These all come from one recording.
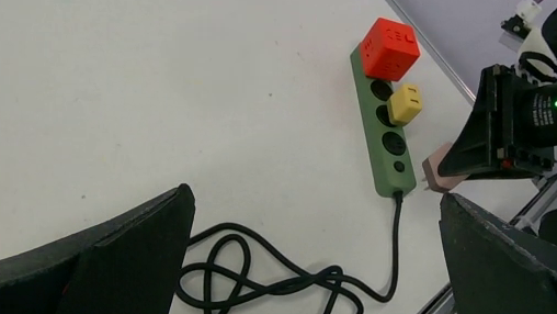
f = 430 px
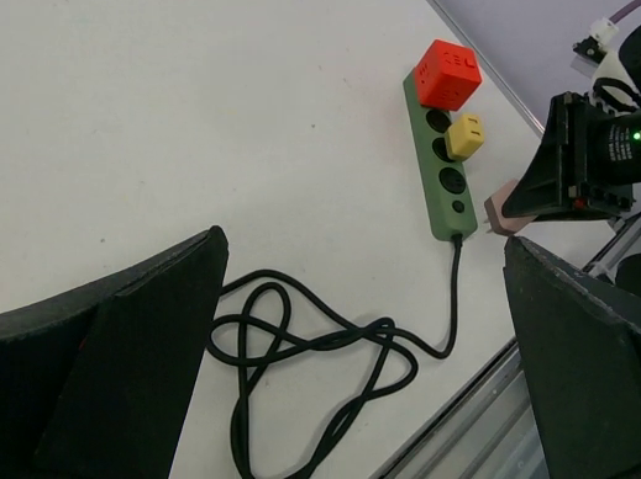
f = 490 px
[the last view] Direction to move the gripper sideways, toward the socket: right.
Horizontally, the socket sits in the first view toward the right.
